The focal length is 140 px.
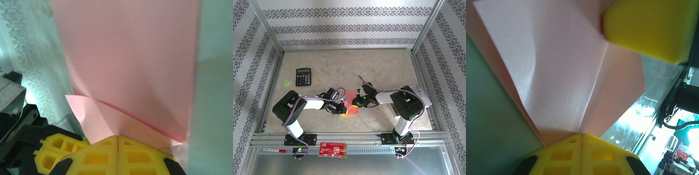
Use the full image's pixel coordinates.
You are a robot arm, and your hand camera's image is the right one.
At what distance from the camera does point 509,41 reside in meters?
0.046

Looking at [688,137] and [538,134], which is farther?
[688,137]

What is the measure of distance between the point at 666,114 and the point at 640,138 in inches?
4.40

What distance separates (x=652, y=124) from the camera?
0.271m

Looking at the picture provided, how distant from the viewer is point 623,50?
0.337ft

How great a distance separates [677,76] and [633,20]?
0.328 metres

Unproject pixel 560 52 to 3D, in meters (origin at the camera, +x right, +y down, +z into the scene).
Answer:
(-0.009, -0.016, 0.062)

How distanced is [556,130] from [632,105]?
0.103 meters

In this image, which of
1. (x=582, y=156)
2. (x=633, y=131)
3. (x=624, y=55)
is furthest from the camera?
(x=633, y=131)

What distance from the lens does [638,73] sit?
5.46 inches

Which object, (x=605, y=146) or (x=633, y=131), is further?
(x=633, y=131)

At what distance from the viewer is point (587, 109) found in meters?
0.091

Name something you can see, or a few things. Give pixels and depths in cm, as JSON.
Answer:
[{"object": "yellow block", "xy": [648, 29], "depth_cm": 5.9}]

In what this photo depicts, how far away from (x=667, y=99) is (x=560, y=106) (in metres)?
0.295

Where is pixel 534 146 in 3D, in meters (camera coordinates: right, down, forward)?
(-0.021, 0.027, 0.068)

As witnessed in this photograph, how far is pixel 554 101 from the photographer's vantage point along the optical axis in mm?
69

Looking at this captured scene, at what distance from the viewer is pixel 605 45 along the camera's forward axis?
0.084 m

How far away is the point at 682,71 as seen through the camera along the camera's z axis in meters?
0.359
